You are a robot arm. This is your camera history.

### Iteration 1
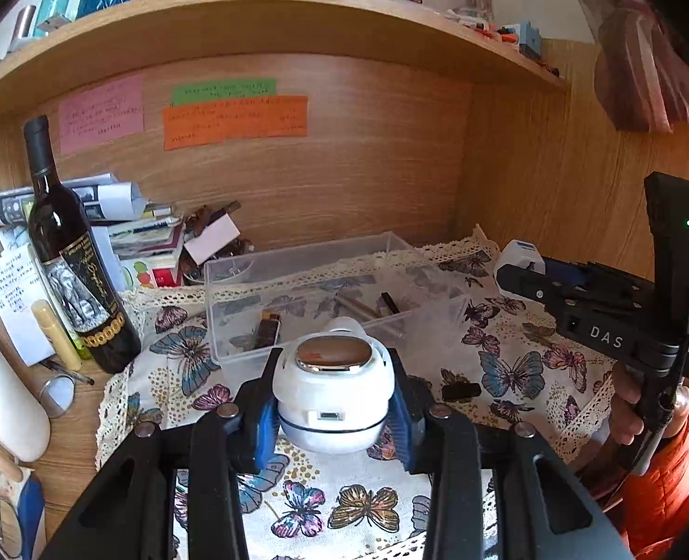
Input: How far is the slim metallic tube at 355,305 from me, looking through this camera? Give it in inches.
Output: Around 14.7 inches.
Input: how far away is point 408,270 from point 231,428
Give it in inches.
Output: Roughly 13.1 inches in a straight line.
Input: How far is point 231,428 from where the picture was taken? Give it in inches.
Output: I'd say 2.7 inches.
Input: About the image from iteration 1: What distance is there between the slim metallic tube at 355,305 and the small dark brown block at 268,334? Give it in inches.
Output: About 4.9 inches.
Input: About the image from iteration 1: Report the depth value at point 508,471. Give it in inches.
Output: Point 508,471 sits about 2.1 inches away.

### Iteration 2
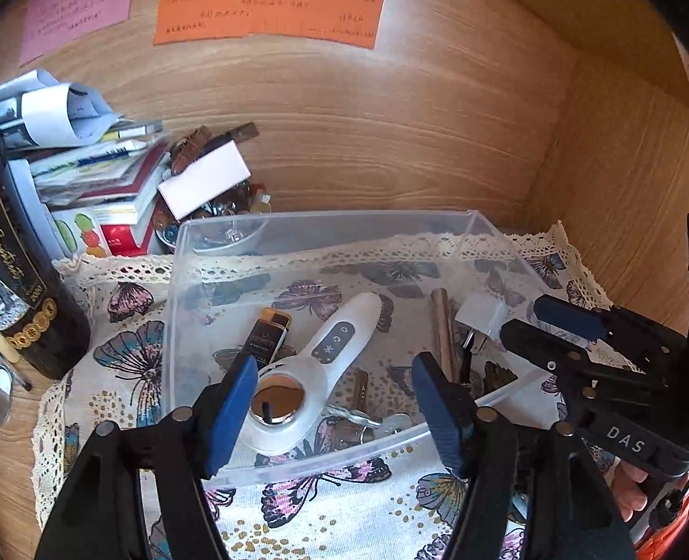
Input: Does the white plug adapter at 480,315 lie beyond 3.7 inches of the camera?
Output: Yes.
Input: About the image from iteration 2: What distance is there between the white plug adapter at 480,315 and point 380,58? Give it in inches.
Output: About 10.1 inches.
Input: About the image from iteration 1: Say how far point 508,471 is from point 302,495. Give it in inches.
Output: It comes to 7.2 inches.
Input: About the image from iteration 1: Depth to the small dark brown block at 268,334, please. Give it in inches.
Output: 11.9 inches.
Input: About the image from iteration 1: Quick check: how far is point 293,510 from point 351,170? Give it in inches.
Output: Roughly 17.7 inches in a straight line.
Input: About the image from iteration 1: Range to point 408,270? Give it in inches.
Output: It's 14.8 inches away.
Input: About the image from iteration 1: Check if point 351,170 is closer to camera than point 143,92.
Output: No.
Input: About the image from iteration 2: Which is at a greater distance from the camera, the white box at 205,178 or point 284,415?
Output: The white box at 205,178 sits farther back.
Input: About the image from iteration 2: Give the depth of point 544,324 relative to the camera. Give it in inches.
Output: Depth: 7.1 inches.
